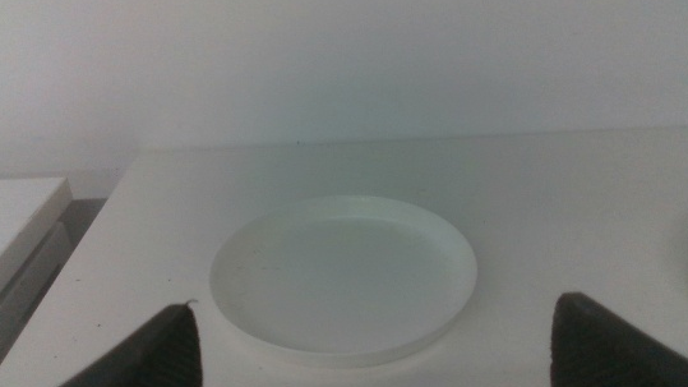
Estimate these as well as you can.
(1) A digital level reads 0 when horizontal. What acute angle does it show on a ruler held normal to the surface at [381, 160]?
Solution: 90°
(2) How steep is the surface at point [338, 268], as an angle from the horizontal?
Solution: 0°
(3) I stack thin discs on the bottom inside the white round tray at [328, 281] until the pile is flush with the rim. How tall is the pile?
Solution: 0.014 metres
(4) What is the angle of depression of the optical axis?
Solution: 28°
